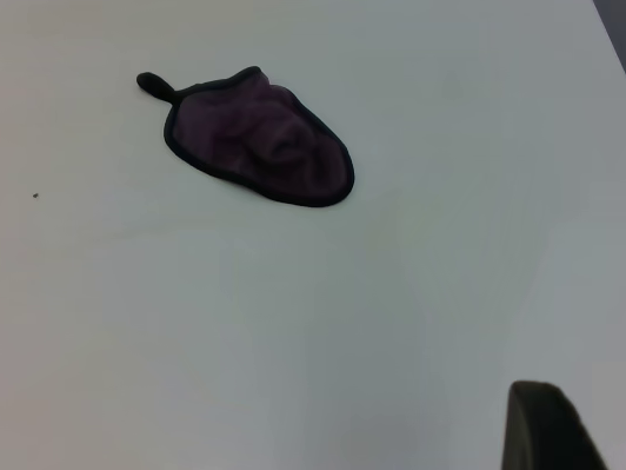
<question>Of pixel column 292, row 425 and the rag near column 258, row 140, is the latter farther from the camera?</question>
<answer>yes</answer>
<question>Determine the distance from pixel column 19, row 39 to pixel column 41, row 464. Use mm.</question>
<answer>roughly 406 mm</answer>
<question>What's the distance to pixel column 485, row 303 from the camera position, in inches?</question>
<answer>roughly 21.1 in</answer>
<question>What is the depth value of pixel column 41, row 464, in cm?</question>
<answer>roughly 46.6 cm</answer>
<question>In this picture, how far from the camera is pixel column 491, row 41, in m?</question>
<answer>roughly 0.693 m</answer>
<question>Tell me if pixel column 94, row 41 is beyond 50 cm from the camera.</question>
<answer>yes</answer>
